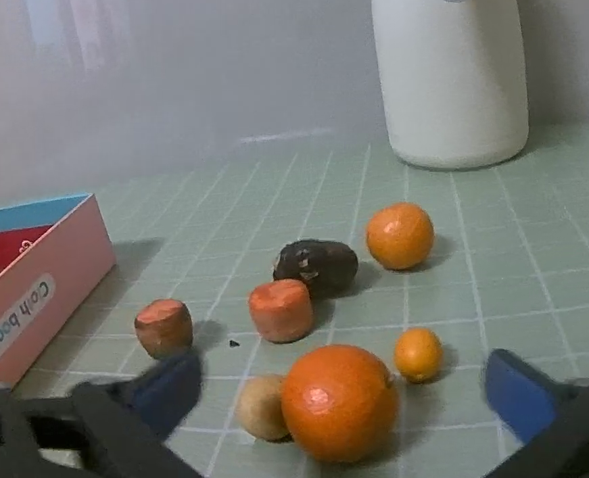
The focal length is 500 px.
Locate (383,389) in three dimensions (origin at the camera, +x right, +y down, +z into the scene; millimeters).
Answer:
(28, 49, 156)

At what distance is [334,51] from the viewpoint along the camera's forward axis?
49.2 cm

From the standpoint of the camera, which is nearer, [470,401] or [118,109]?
[470,401]

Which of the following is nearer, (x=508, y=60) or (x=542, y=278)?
(x=542, y=278)

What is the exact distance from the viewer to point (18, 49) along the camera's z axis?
1.894 ft

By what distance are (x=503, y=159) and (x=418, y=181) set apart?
0.246 ft

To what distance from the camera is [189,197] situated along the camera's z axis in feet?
1.527

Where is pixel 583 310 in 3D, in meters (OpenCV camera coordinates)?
(0.135, 0.034, 0.208)

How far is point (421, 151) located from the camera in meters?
0.398

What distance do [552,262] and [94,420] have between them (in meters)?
0.245

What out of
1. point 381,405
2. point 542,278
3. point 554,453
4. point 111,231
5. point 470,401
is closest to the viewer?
point 554,453

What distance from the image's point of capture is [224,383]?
8.87 inches

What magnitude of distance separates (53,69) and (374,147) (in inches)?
16.83

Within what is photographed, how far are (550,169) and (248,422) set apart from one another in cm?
30.9

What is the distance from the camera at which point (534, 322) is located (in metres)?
0.212

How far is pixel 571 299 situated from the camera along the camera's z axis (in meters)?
0.218

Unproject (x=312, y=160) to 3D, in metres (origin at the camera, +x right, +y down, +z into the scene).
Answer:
(0.017, -0.076, 0.489)

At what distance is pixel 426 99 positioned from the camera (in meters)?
0.373

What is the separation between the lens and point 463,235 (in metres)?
0.299

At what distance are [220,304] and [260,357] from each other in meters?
0.061

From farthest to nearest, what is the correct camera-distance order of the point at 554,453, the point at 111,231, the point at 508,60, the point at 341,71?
the point at 341,71
the point at 111,231
the point at 508,60
the point at 554,453

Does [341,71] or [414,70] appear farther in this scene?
[341,71]

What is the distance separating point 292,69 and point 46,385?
393 millimetres
